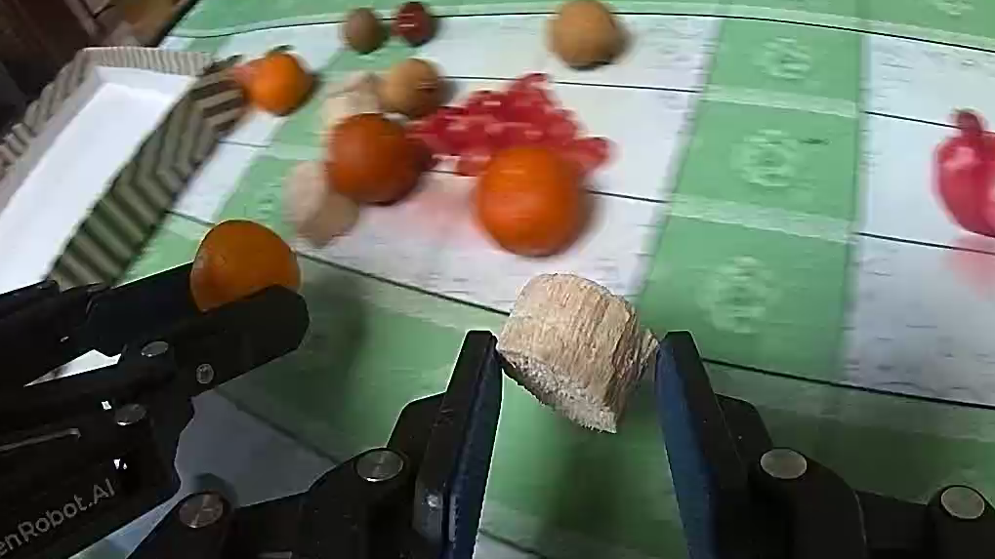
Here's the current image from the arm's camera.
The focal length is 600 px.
### If a cursor that belongs on the small brown round fruit at pixel [587, 35] sat on the brighter orange at pixel [239, 260] instead, which way would it be off, right or left?
left

### If this photo were flipped upside down, would the brighter orange at pixel [239, 260] appear above the small brown round fruit at pixel [587, 35]?
yes

### Would a depth camera at this viewpoint give the small brown round fruit at pixel [587, 35] a lesser depth reading than the brighter orange at pixel [239, 260]?
no

### Of the statements the brighter orange at pixel [239, 260] is nearer or the small brown round fruit at pixel [587, 35] is nearer, regarding closeness to the lens, which one holds?
the brighter orange is nearer

### If this image were displayed normally, would the brighter orange at pixel [239, 260] show up on the left or right half?
left

